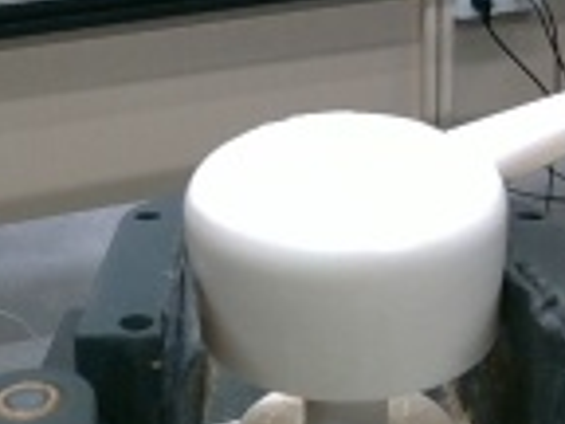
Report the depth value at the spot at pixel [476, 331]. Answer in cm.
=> It's roughly 8.6 centimeters from the lens.
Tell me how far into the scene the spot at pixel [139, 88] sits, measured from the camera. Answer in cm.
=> 148.0 centimeters.
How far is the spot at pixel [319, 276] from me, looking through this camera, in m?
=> The camera is 0.079 meters from the spot at pixel [319, 276].
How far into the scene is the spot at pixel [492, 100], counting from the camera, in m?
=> Depth: 1.706 meters.
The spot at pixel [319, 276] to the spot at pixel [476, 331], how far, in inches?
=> Estimated: 0.7 inches.
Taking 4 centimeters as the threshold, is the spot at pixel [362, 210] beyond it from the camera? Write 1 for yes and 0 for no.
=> 1
